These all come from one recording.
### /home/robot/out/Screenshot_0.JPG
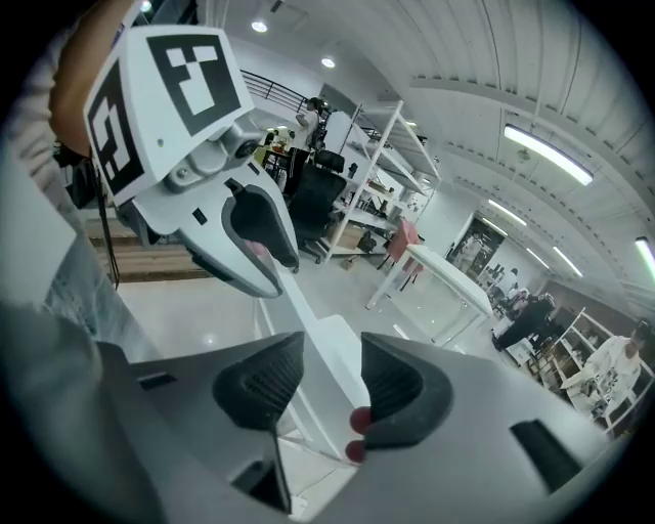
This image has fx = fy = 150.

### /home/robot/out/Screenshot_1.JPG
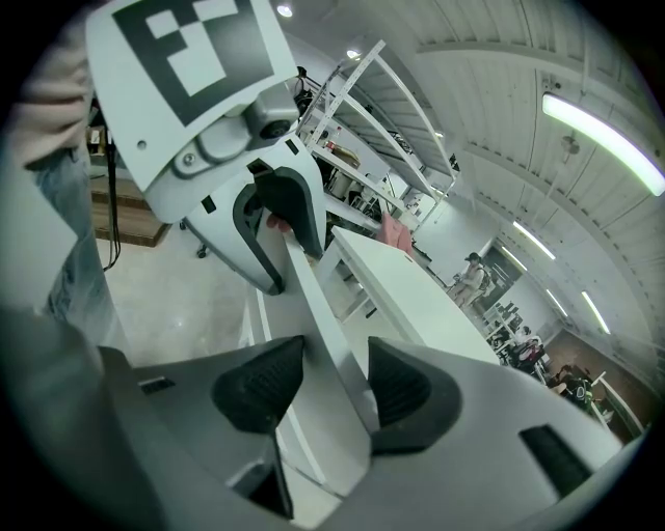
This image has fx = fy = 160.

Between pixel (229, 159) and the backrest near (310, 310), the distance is 0.4 feet.
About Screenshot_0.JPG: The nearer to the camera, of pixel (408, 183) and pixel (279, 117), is pixel (408, 183).
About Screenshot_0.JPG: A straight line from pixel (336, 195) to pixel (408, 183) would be 5.6 feet long.
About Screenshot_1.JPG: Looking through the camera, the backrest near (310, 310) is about 0.4 feet away.
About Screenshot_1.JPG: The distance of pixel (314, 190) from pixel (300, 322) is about 0.4 feet.
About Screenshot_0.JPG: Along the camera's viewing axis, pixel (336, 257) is 7.4 feet out.
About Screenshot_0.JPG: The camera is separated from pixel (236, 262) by 0.3 feet.
